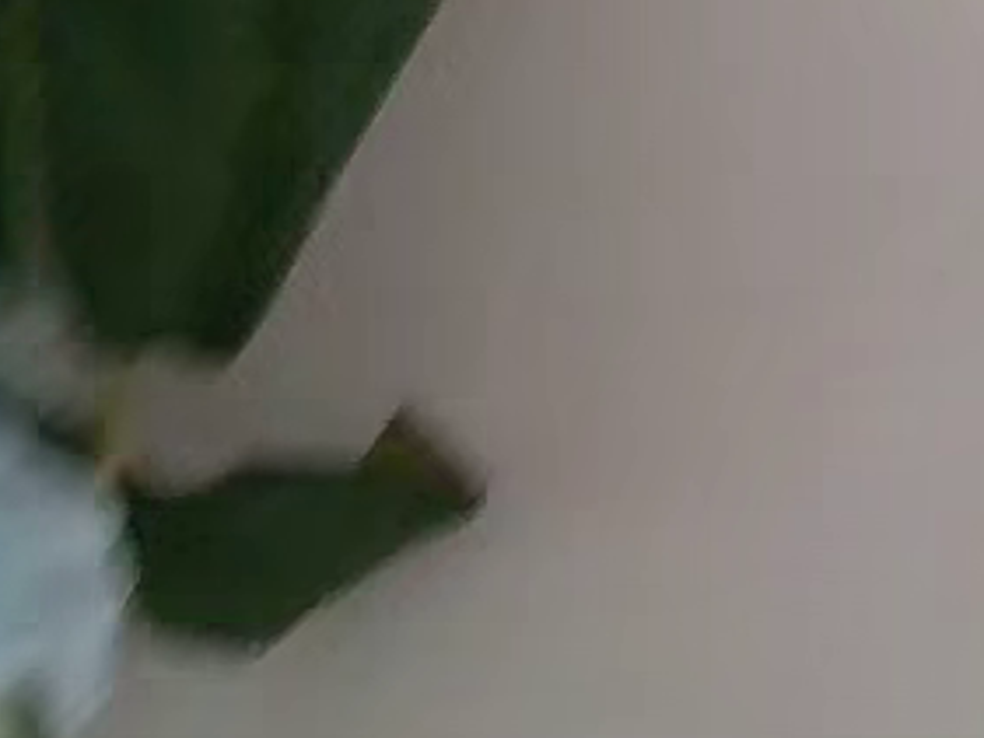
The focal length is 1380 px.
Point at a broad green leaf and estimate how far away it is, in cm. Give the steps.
Location: (257, 554)
Edges: (137, 582), (477, 497)
Span in pixels = sqrt((477 - 137)^2 + (582 - 497)^2) = 350 px
Actual span ≈ 4.2 cm
Depth = focal length * actual span / span in pixels = 1380 * 4.2 / 350 = 16.6 cm
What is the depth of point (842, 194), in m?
0.17
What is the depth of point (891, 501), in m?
0.17
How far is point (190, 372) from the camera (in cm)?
16.7
